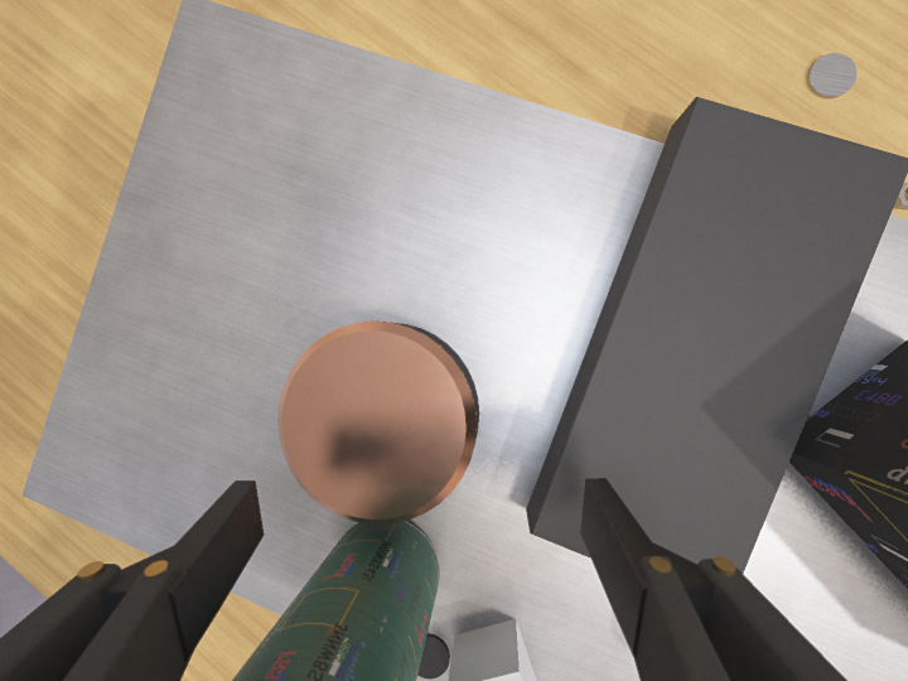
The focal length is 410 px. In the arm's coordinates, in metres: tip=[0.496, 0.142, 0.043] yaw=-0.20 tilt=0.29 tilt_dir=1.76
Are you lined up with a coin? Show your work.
Coin: at (434, 657)
Where the gripper would land: (435, 477)
Offset right in the image ~ -0.005 m
Offset up in the image ~ -0.100 m
Image right, in the arm's axes = (cos(yaw), sin(yaw)) = (cos(-0.20), sin(-0.20)) = (0.980, -0.199)
Image up, in the arm's axes = (-sin(yaw), cos(yaw)) = (0.199, 0.980)
Move = offset right * image right + offset up * image up = -0.005 * (0.980, -0.199) + (-0.100) * (0.199, 0.980) = (-0.025, -0.097) m
Target = tip + move = (0.496, 0.142) + (-0.025, -0.097) = (0.471, 0.045) m
Distance to move = sqrt((-0.025)**2 + (-0.097)**2) = 0.100 m
Lined up (within 0.02 m)? 0.100 >= 0.02, so no
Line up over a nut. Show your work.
Nut: at (902, 201)
Where the gripper would land: (435, 477)
Offset right in the image ~ 0.193 m
Offset up in the image ~ 0.113 m
Image right, in the arm's axes = (cos(yaw), sin(yaw)) = (cos(-0.20), sin(-0.20)) = (0.980, -0.199)
Image up, in the arm's axes = (-sin(yaw), cos(yaw)) = (0.199, 0.980)
Move = offset right * image right + offset up * image up = 0.193 * (0.980, -0.199) + 0.113 * (0.199, 0.980) = (0.212, 0.072) m
Target = tip + move = (0.496, 0.142) + (0.212, 0.072) = (0.708, 0.214) m
Distance to move = sqrt(0.212**2 + 0.072**2) = 0.224 m
Lined up before moving (within 0.02 m)? 0.224 >= 0.02, so no
